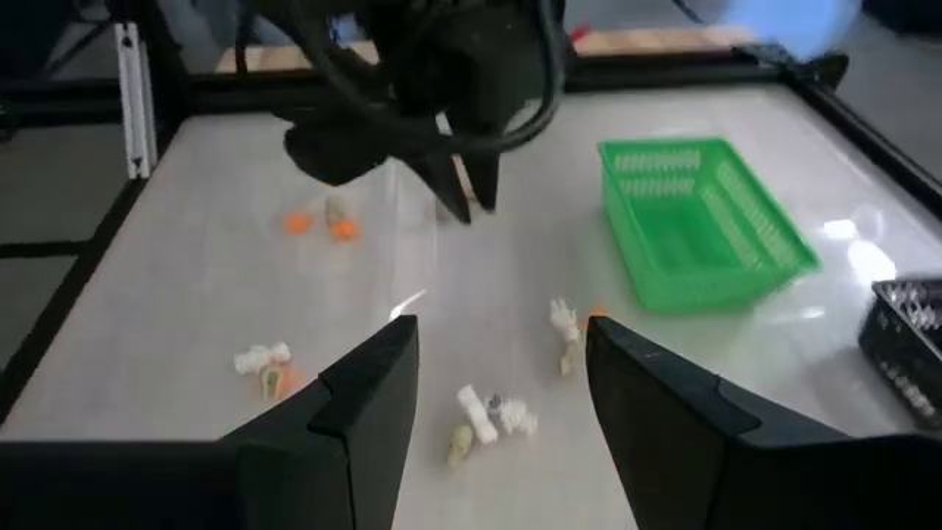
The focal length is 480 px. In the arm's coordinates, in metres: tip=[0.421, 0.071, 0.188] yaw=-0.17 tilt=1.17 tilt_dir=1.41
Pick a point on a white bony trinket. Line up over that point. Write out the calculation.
White bony trinket: at (486, 432)
Where the gripper would land: below the picture
Error right in the picture ≈ -0.005 m
Error up in the picture ≈ 0.068 m
Picture right, in the arm's axes = (cos(yaw), sin(yaw)) = (cos(-0.17), sin(-0.17)) = (0.986, -0.169)
Picture up, in the arm's axes = (-sin(yaw), cos(yaw)) = (0.169, 0.986)
Move = error right × picture right + error up × picture up = -0.005 × (0.986, -0.169) + 0.068 × (0.169, 0.986) = (0.007, 0.068) m
Target = tip + move = (0.421, 0.071) + (0.007, 0.068) = (0.428, 0.139) m
Length of the move = √(0.007² + 0.068²) = 0.068 m
Already lined up (within 0.02 m)? 0.068 ≥ 0.02, so no
